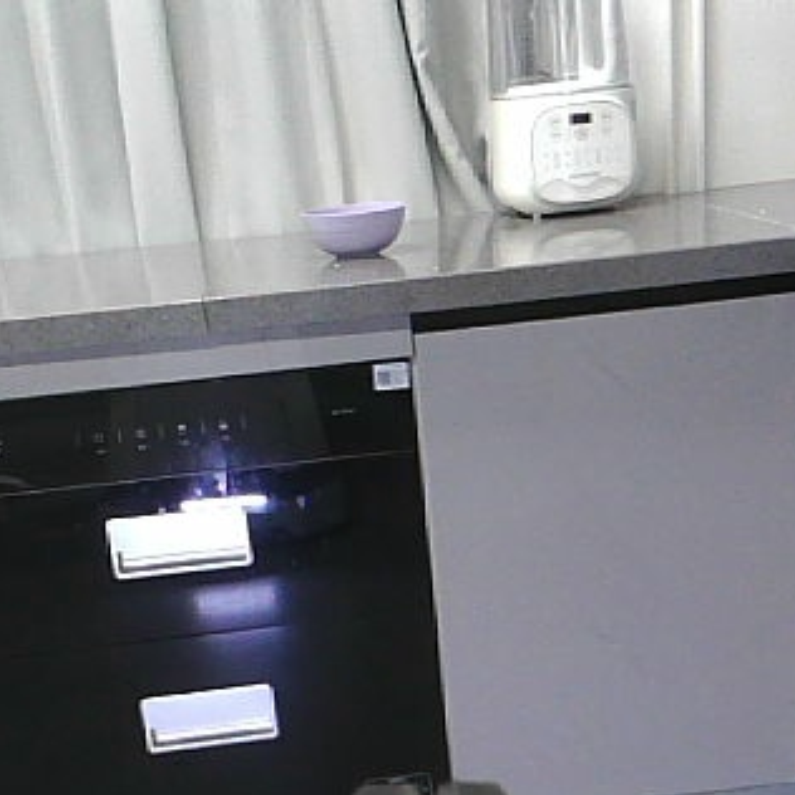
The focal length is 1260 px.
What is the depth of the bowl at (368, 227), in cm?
155.7
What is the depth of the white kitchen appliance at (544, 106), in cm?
183.2
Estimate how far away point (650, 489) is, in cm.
152.3
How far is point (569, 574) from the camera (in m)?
1.559
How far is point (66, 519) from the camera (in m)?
1.483
